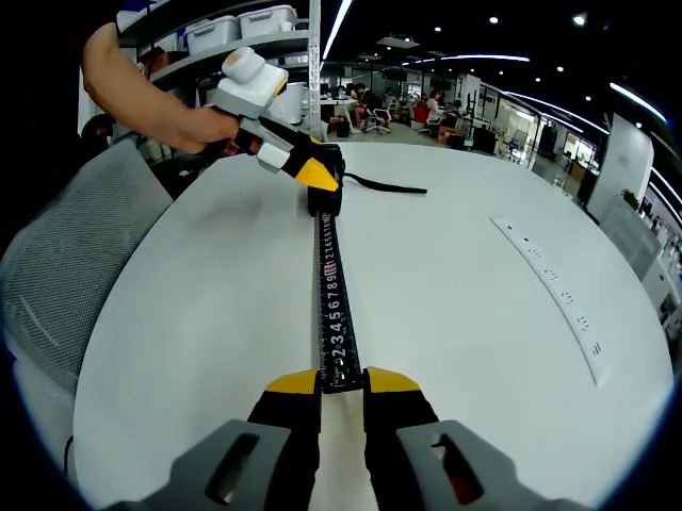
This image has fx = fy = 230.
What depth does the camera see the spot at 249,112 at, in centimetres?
Estimated at 18.1 centimetres.
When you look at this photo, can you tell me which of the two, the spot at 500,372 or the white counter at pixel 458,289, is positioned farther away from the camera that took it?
The white counter at pixel 458,289.
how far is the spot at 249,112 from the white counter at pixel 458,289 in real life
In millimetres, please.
roughly 280 millimetres
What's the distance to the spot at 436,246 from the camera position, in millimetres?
It's roughly 248 millimetres from the lens.
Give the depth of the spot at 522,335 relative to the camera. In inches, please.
The depth is 6.2 inches.
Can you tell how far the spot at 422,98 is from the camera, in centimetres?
About 414.1 centimetres from the camera.
